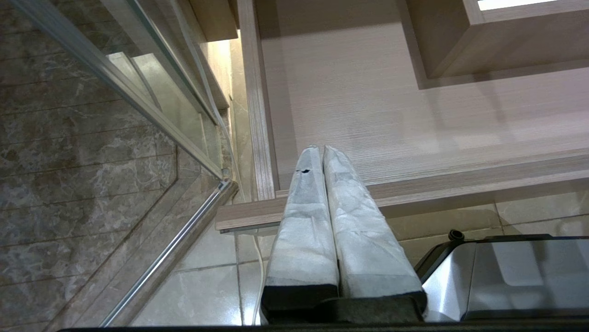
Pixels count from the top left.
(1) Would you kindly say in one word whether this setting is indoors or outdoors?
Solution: Indoors
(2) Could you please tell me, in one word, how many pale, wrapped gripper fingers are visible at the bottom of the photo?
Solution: Two
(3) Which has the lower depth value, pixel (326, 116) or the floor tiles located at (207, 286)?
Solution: Pixel (326, 116).
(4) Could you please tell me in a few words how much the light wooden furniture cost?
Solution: Sorry, the photo can't show that.
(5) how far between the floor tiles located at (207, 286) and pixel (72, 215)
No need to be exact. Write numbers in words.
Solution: Thirty-three centimetres.
